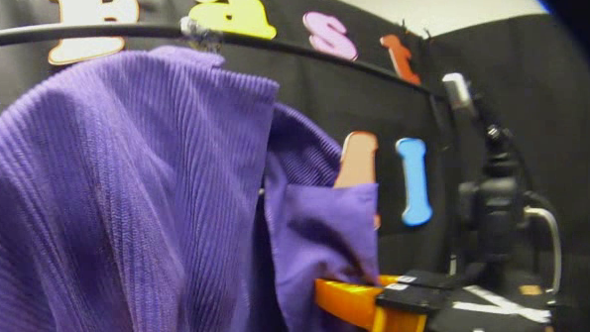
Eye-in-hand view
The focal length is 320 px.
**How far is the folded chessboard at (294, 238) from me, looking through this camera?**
folded chessboard not found

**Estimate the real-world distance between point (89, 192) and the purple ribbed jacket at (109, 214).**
12 millimeters

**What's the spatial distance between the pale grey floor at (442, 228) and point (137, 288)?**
no pale grey floor visible

